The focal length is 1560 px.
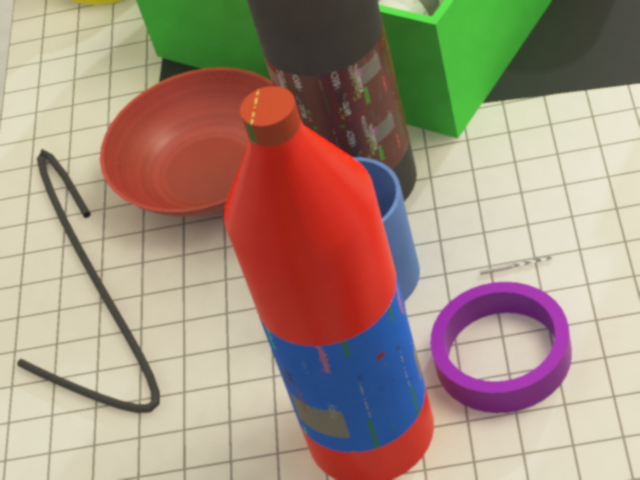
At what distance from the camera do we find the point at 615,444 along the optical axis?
3.335 feet

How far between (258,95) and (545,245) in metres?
0.37

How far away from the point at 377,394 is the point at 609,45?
0.44 meters

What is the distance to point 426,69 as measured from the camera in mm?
1184

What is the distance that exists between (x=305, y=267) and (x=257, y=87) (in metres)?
0.42

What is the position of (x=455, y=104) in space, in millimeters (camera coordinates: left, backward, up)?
(-105, -1206, 105)

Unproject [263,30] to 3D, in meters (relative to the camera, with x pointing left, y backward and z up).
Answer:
(0.039, -1.067, 0.143)

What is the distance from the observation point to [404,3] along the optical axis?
1.27 metres

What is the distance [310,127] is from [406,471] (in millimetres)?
258

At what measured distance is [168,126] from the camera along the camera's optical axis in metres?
1.28

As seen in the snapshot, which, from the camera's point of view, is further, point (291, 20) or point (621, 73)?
point (621, 73)

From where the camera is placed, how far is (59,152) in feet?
4.30

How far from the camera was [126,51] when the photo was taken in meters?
1.38

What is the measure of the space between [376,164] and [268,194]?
262 millimetres

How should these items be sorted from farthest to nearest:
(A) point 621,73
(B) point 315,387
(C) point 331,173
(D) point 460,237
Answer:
(A) point 621,73 > (D) point 460,237 > (B) point 315,387 > (C) point 331,173

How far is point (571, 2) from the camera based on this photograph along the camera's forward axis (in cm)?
130.4

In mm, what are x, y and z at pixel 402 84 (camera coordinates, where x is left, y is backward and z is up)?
(-64, -1213, 121)

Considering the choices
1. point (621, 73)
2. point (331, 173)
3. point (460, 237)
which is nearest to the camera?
point (331, 173)

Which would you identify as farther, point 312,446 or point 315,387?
point 312,446

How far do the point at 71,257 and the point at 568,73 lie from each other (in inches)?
16.63

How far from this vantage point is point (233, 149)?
126.5cm

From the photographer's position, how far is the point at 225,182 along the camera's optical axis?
4.076ft
